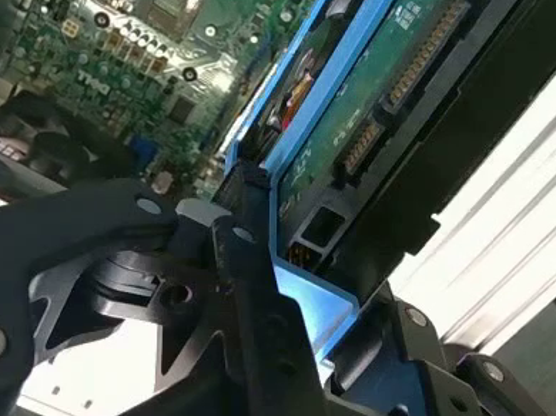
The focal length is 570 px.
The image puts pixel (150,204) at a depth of 110 mm.
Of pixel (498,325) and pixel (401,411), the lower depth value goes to pixel (401,411).
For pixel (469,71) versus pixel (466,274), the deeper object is pixel (466,274).
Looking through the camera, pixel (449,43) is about 111 mm away.
